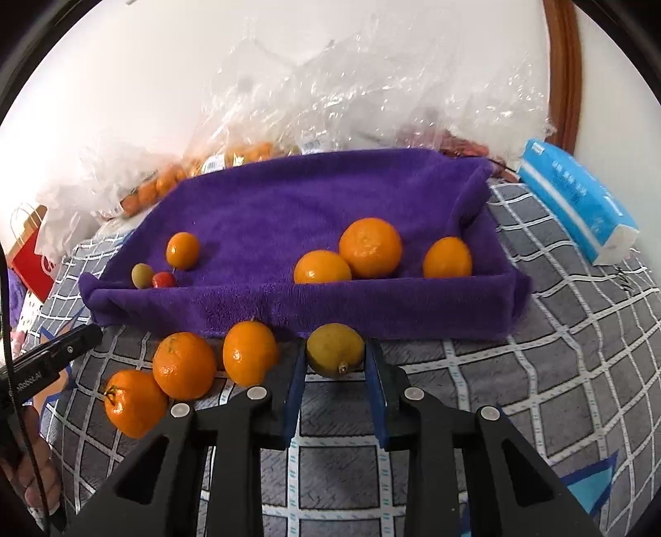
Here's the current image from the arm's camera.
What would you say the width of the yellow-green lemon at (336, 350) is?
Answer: About 2.5 cm
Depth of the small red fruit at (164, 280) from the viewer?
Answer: About 16.9 cm
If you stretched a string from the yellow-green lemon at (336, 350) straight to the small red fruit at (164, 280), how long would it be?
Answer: About 15.3 cm
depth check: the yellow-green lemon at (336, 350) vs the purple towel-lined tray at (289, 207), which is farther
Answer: The purple towel-lined tray
